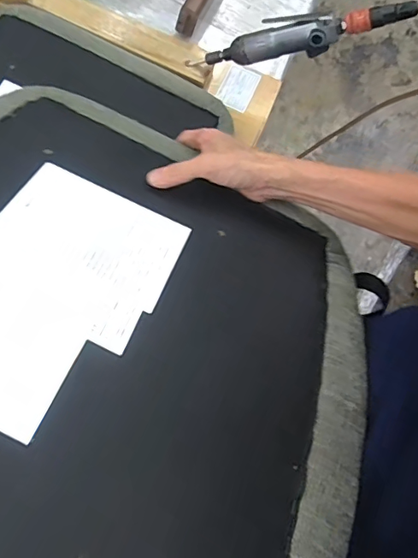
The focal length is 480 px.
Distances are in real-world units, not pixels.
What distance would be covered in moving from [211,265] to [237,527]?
190mm

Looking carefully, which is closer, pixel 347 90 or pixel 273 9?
pixel 273 9

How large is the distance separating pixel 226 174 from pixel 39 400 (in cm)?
25.0

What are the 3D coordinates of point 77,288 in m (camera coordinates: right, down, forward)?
(-0.108, 0.005, 0.398)

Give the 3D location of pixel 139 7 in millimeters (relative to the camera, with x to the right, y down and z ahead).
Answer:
(-109, -434, 695)

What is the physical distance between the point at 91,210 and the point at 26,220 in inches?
2.31

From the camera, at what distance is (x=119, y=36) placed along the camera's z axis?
0.63m

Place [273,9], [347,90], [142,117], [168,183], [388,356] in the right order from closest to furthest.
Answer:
[388,356], [168,183], [142,117], [273,9], [347,90]

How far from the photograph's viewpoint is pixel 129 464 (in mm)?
363

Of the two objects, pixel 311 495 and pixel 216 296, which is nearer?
pixel 311 495

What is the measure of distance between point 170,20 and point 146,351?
0.55 meters

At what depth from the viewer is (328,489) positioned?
0.38 metres

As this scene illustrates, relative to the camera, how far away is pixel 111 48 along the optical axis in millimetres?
630

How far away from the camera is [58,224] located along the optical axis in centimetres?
41.8

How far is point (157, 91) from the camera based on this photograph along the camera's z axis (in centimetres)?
63.5

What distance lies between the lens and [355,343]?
44.8cm

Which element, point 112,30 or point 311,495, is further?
point 112,30

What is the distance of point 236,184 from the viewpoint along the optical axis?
0.47 meters

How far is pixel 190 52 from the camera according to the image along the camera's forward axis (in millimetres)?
657

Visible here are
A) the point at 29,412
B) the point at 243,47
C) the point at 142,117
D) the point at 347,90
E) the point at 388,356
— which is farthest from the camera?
the point at 347,90

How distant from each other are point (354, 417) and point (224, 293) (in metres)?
0.13

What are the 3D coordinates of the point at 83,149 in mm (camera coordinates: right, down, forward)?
(-130, -134, 475)

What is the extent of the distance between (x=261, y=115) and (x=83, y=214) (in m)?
0.37
